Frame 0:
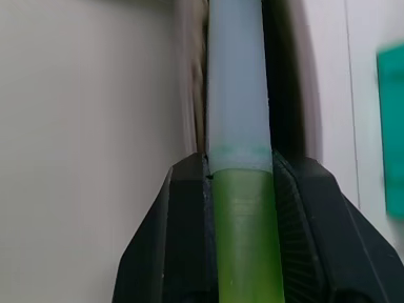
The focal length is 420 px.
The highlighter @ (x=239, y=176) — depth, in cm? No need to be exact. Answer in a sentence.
The z-distance from the camera to the highlighter @ (x=239, y=176) is 9 centimeters.
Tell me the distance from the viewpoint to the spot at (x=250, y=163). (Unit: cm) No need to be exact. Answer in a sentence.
The distance between the lens and the spot at (x=250, y=163) is 9 centimeters.
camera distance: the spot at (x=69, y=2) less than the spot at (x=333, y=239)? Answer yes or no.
No.
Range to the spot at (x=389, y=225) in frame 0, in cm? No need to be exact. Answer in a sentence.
The z-distance from the camera to the spot at (x=389, y=225) in frame 0 is 34 centimeters.
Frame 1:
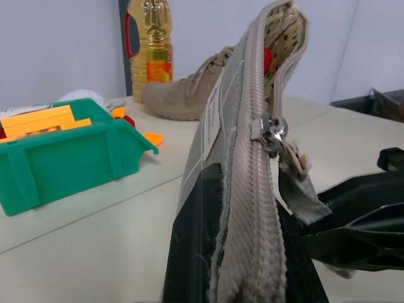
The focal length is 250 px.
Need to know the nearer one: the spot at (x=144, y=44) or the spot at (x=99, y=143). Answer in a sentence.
Of the two, the spot at (x=144, y=44) and the spot at (x=99, y=143), the one nearest the camera is the spot at (x=99, y=143).
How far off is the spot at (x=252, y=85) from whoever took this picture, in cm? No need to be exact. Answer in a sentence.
Along the camera's viewing axis, the spot at (x=252, y=85) is 9 centimeters out.
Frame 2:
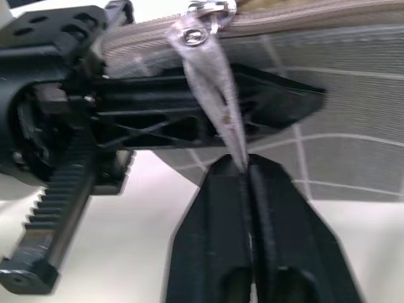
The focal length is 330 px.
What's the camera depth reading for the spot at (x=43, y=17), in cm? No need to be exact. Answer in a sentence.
The camera depth at the spot at (x=43, y=17) is 11 centimeters.
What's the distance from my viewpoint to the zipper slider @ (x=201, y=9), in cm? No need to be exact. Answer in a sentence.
From the viewpoint of this photo, the zipper slider @ (x=201, y=9) is 8 centimeters away.
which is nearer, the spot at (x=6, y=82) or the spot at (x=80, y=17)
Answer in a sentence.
Between the spot at (x=6, y=82) and the spot at (x=80, y=17), the one that comes first in depth is the spot at (x=6, y=82).
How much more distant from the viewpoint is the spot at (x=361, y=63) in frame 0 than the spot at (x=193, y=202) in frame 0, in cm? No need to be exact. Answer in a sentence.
Taking the spot at (x=193, y=202) in frame 0 as the reference, the spot at (x=361, y=63) in frame 0 is farther away by 28 centimeters.
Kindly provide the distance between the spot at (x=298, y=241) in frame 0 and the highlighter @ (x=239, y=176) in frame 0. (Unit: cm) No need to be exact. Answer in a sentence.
Measured point to point, the spot at (x=298, y=241) in frame 0 and the highlighter @ (x=239, y=176) in frame 0 are 2 centimeters apart.
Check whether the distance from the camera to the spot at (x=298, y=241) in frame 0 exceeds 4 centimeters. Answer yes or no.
Yes.
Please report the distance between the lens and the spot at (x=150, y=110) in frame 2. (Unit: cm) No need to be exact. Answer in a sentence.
Looking through the camera, the spot at (x=150, y=110) in frame 2 is about 10 centimeters away.
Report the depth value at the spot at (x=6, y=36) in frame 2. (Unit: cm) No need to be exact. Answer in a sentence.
The z-distance from the camera to the spot at (x=6, y=36) in frame 2 is 10 centimeters.
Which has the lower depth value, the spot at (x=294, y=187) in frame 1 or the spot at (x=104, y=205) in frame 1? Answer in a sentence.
Of the spot at (x=294, y=187) in frame 1 and the spot at (x=104, y=205) in frame 1, the lower depth value goes to the spot at (x=294, y=187) in frame 1.
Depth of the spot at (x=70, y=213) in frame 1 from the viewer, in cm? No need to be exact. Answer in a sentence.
The z-distance from the camera to the spot at (x=70, y=213) in frame 1 is 25 centimeters.
